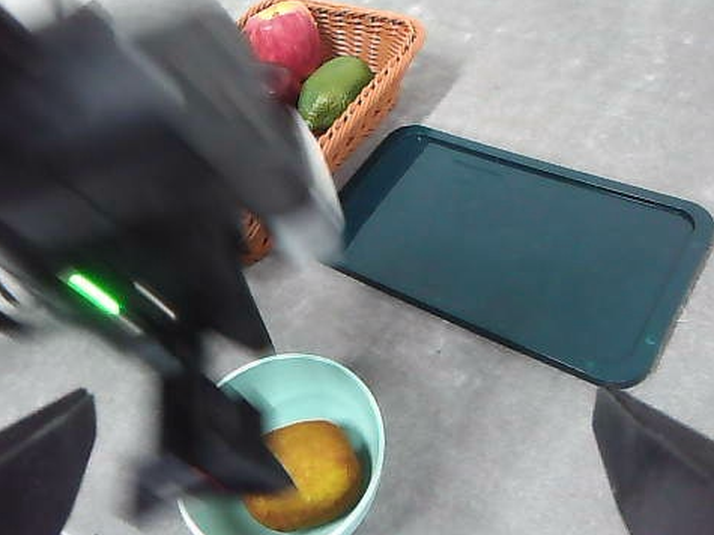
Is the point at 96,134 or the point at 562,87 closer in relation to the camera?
the point at 96,134

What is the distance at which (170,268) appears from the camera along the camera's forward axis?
0.223m

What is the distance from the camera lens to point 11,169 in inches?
7.36

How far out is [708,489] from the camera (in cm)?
9.1

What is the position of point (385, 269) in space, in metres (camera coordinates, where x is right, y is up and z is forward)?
(0.021, -0.002, 0.506)

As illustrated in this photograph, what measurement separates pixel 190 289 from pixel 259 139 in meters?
0.065

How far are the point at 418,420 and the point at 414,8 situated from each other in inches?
18.66

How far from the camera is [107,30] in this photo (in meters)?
0.166

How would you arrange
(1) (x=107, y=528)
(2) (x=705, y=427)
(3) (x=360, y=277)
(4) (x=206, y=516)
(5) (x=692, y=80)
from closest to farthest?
(4) (x=206, y=516)
(2) (x=705, y=427)
(1) (x=107, y=528)
(3) (x=360, y=277)
(5) (x=692, y=80)

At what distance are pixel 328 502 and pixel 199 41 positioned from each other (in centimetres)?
27.5

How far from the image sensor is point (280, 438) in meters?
0.396

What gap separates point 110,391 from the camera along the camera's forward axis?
490 millimetres

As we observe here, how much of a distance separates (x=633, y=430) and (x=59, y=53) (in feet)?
0.508

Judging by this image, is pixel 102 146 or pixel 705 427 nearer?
pixel 102 146

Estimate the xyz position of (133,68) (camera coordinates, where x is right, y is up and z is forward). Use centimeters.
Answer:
(-5.7, 5.1, 17.0)

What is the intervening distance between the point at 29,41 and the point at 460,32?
1.882 ft

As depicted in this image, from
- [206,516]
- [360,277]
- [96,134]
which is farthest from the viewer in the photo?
[360,277]

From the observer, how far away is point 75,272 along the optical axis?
21.1 centimetres

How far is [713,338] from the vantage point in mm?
431

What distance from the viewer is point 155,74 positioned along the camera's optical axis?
0.172m

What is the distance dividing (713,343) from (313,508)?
0.868 feet

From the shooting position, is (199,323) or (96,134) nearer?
(96,134)

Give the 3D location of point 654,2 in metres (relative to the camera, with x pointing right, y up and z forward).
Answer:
(0.285, 0.255, 0.651)
